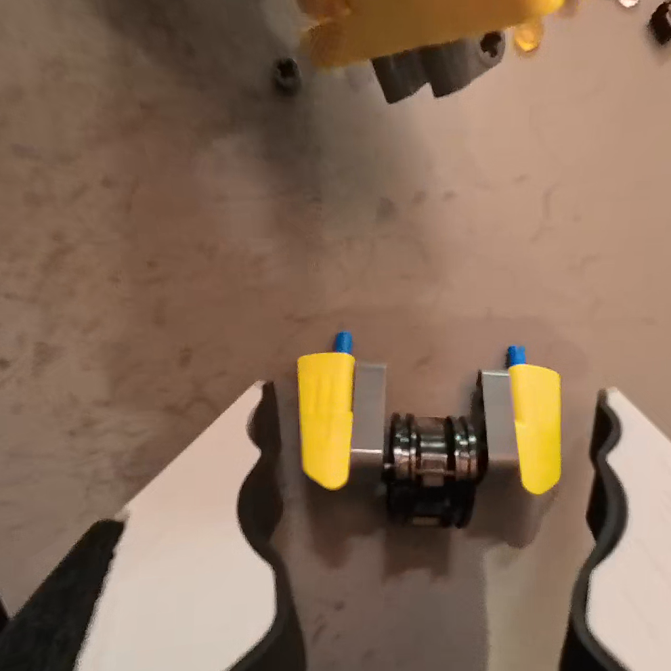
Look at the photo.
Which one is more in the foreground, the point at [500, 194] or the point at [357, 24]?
the point at [357, 24]

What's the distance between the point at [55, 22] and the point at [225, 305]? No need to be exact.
8 centimetres

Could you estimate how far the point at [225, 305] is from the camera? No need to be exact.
16 centimetres

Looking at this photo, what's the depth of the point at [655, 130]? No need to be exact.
16 centimetres

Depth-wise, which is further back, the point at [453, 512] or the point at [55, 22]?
the point at [55, 22]

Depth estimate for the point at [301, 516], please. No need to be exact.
15 centimetres

